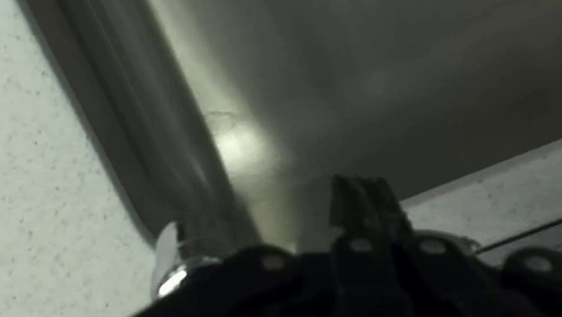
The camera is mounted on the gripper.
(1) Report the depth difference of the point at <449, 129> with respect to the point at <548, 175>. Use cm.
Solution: 13.2 cm
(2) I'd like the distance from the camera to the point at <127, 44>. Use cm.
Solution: 39.2 cm
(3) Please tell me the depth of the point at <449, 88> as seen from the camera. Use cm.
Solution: 44.6 cm
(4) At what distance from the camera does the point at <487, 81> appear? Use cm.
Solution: 44.5 cm
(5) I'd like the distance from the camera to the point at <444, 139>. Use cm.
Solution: 43.1 cm
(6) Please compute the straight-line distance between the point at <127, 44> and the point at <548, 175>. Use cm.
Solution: 25.0 cm
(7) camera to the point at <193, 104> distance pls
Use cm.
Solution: 42.6 cm
